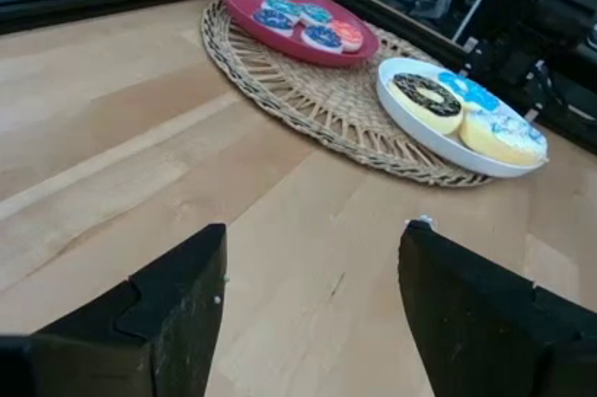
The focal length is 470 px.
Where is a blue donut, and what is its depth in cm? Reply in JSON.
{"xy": [468, 89], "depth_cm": 53.2}
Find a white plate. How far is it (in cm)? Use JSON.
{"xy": [443, 144], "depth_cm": 43.8}
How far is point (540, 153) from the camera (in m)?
0.449
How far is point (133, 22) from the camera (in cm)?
45.7
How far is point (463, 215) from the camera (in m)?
0.403
